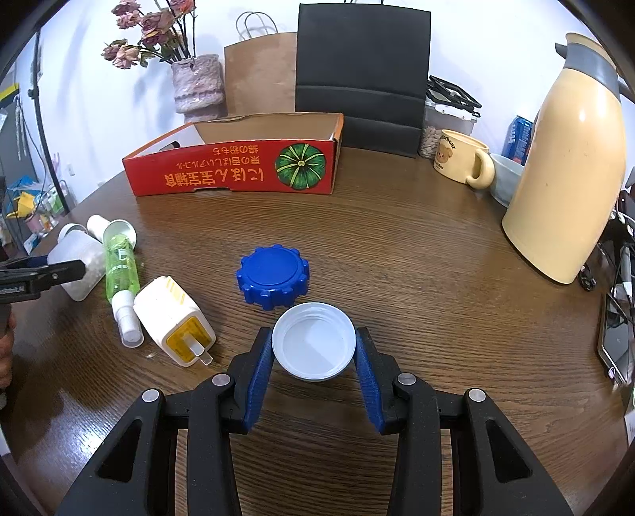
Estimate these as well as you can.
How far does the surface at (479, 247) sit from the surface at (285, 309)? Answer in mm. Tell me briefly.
Approximately 213 mm.
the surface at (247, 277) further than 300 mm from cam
No
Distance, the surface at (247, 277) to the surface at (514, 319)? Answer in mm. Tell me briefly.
Somewhere around 221 mm.
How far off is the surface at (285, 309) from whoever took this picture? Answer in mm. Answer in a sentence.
The camera is 166 mm from the surface at (285, 309).
